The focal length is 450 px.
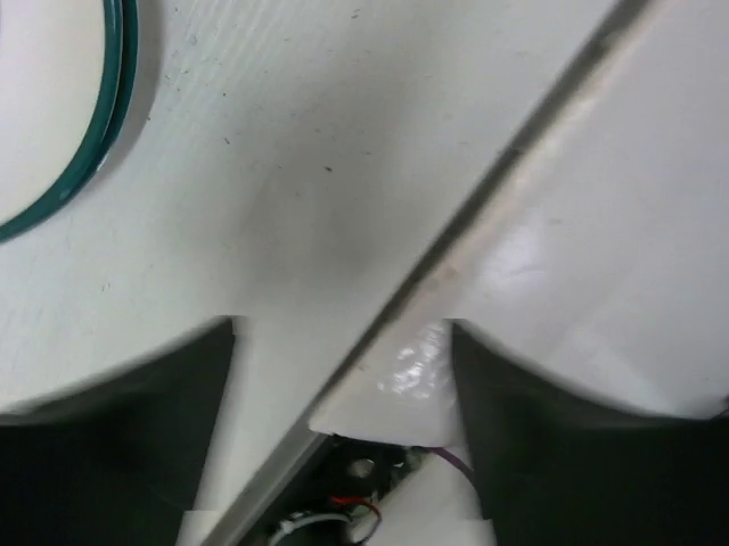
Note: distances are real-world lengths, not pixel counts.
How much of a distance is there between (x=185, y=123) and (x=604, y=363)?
35.4 centimetres

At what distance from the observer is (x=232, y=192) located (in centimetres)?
18.9

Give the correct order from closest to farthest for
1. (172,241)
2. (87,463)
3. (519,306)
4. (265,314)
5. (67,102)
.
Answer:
(87,463) → (67,102) → (172,241) → (265,314) → (519,306)

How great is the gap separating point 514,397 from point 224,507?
1.024 ft

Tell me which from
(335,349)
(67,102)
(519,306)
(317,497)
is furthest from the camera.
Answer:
(317,497)

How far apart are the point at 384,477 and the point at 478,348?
283 millimetres

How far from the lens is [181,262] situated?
200 millimetres

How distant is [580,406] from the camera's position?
7.7cm

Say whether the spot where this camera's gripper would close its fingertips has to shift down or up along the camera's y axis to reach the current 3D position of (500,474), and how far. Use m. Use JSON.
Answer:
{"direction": "down", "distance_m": 0.018}

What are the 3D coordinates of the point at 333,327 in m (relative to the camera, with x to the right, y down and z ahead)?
(-0.013, 0.028, 0.252)

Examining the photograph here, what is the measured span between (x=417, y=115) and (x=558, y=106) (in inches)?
2.90

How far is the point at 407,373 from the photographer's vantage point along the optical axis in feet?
0.953

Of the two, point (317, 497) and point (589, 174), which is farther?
point (317, 497)

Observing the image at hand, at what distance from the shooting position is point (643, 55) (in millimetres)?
203

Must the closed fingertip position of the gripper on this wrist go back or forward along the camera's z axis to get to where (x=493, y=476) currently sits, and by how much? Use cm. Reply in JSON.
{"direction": "back", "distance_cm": 6.7}

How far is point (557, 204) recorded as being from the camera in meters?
0.242

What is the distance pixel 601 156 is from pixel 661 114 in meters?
0.035

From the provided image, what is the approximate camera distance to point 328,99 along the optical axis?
0.177 m

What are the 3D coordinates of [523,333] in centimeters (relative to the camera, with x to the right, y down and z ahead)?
(11.3, 3.8, 30.2)

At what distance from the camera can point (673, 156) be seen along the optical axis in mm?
245

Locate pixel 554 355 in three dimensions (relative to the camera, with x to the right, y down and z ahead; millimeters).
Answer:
(147, 58, 330)

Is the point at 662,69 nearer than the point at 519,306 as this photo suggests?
Yes

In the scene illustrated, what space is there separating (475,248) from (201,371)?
17.5 centimetres

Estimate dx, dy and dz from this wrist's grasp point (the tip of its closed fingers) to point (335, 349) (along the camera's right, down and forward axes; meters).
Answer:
(-0.007, 0.026, 0.113)

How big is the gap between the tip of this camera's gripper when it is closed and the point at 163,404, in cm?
7.2

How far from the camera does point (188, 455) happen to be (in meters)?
0.098

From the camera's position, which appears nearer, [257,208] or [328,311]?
[257,208]
